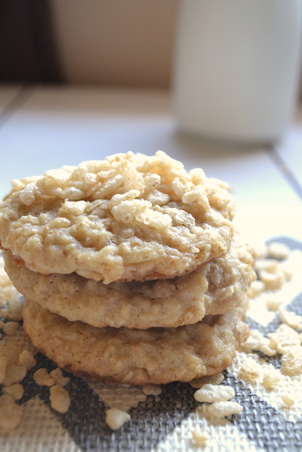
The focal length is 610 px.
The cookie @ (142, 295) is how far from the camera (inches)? 5.8 in
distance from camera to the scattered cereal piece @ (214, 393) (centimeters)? 14.6 cm
